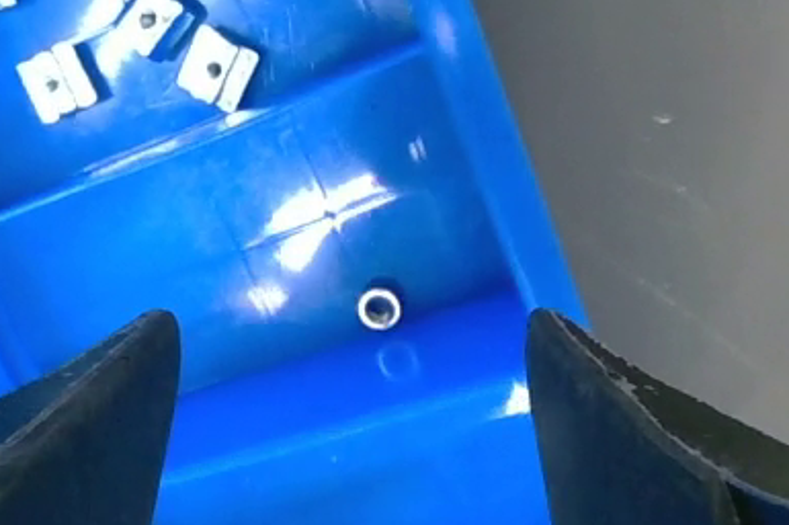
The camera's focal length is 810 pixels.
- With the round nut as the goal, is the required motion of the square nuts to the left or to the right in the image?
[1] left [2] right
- 2
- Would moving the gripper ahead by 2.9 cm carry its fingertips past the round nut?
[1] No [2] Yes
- 1
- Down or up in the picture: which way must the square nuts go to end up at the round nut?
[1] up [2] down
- 2
